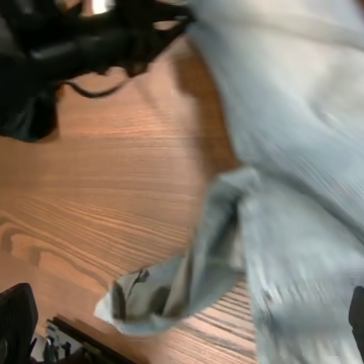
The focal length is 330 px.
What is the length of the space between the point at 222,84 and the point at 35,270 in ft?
1.825

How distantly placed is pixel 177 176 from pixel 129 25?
196 millimetres

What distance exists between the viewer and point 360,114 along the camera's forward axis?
0.289 meters

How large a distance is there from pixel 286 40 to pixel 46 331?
2.109ft

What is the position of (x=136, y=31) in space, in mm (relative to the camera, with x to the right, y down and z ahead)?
(-49, -161, 354)

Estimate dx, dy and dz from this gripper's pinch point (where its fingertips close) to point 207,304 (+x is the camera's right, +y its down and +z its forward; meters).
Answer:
(0.028, 0.120, 0.315)

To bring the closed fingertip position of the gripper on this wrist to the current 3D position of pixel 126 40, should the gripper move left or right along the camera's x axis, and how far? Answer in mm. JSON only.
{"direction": "left", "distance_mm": 64}

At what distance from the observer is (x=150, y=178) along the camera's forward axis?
0.487 metres

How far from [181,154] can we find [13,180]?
19.15 inches

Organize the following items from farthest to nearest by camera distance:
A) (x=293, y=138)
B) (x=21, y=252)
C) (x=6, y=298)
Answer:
1. (x=21, y=252)
2. (x=293, y=138)
3. (x=6, y=298)

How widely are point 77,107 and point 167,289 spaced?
36.4 cm

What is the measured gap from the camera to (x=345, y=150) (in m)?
0.299

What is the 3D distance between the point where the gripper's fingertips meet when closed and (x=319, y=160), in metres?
0.265

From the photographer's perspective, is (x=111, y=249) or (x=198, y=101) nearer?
(x=198, y=101)

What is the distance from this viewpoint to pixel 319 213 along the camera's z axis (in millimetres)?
321

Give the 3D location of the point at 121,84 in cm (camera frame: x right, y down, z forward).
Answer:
(-9.4, -15.4, 52.3)

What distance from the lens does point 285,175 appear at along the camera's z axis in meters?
0.346

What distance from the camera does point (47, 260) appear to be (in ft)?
2.199

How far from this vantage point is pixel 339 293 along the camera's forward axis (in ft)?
0.994

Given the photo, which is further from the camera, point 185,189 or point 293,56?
point 185,189

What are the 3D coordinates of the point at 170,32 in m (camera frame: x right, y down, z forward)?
(-0.013, -0.175, 0.385)

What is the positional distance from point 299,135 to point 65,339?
0.532m

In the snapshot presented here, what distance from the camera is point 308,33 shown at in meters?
0.321

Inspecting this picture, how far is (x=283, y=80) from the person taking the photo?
1.101 ft

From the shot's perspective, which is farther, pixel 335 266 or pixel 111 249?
pixel 111 249

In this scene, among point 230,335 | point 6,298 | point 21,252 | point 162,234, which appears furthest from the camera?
point 21,252

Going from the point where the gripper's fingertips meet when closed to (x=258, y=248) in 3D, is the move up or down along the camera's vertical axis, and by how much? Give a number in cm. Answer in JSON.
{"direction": "down", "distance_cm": 3.5}
